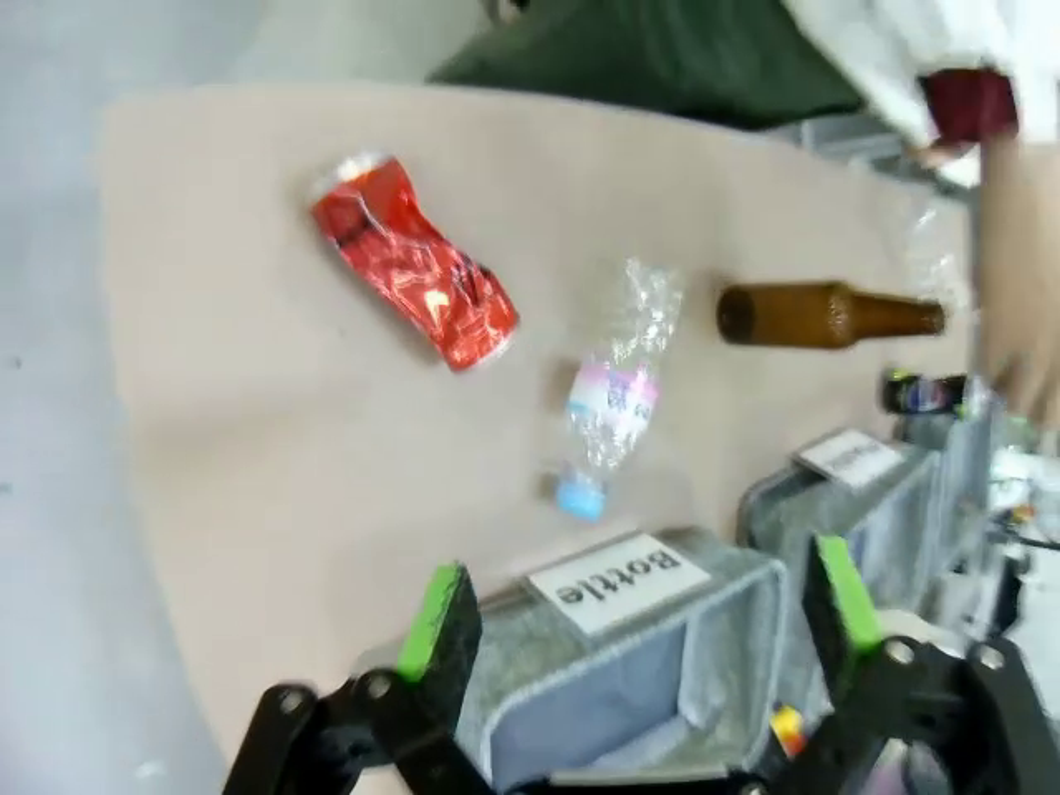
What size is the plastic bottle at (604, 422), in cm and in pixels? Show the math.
True size ≈ 16.9 cm
Endpoints: (574, 513), (656, 268)
Apparent size = √((656 - 574)² + (513 - 268)²) = 258 px
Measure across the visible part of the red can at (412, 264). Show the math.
True size ≈ 4.4 cm
Endpoints: (379, 292), (444, 238)
Apparent size = √((444 - 379)² + (292 - 238)²) = 85 px
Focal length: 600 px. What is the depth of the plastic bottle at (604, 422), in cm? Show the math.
Depth = focal length · true size / apparent size = 600 · 16.9 / 258 = 39.3 cm
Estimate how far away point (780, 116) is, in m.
0.54
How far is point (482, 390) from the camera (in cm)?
37.8
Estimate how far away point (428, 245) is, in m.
0.30
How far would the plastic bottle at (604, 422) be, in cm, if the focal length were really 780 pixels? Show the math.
Depth = focal length · true size / apparent size = 780 · 16.9 / 258 = 51.1 cm
